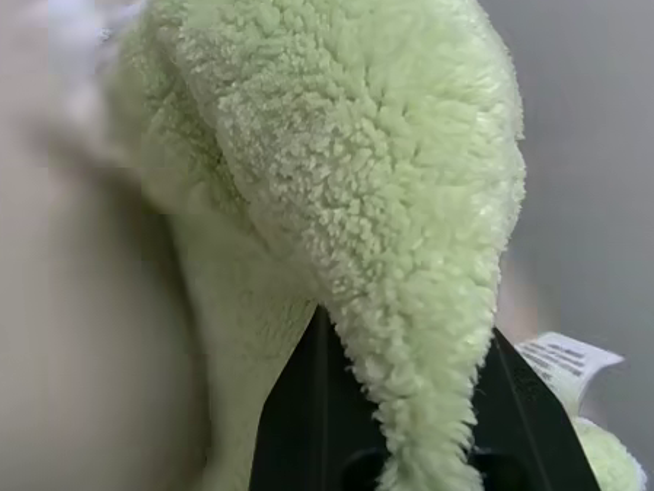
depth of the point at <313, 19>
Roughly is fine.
76 millimeters
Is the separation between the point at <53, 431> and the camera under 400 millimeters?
yep
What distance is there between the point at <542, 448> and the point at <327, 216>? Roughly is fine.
35 millimeters
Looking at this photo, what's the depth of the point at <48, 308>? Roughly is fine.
187 millimeters
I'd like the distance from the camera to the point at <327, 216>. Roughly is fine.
68 millimeters
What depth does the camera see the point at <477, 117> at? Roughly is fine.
71 millimeters
